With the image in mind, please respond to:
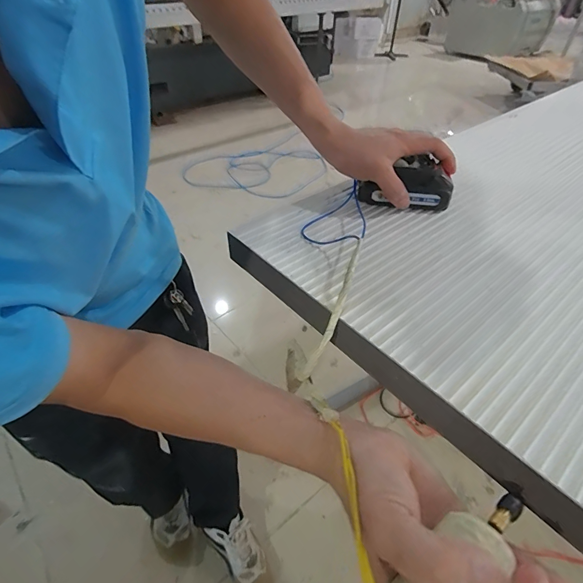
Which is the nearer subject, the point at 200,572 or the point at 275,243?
the point at 275,243

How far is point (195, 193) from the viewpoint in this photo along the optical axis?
7.789 feet

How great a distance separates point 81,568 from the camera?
99.8 cm

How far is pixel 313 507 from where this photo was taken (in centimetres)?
110.6

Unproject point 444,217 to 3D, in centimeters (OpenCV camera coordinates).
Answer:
(19.0, -9.2, 46.4)

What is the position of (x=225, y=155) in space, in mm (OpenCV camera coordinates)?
(-479, -996, 2723)

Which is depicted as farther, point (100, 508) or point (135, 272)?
point (100, 508)

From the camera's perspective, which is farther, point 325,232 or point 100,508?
point 100,508

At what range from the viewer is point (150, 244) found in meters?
0.57

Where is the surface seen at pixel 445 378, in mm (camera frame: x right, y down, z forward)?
(123, 69, 297)

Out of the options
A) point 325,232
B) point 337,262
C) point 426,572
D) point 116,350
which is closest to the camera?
point 426,572

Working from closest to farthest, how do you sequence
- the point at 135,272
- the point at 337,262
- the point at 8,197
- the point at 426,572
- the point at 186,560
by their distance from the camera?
1. the point at 426,572
2. the point at 8,197
3. the point at 337,262
4. the point at 135,272
5. the point at 186,560

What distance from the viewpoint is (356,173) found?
450 millimetres

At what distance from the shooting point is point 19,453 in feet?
3.73

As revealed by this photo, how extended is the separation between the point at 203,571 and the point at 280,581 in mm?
215

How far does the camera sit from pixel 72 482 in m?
1.13

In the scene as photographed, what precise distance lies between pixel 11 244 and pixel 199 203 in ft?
7.14

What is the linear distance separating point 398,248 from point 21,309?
0.35 meters

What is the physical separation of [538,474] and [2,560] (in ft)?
4.51

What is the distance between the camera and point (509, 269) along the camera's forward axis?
15.68 inches

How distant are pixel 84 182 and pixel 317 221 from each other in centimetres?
26.4

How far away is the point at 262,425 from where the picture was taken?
0.967ft

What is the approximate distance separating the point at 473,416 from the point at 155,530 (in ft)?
3.50
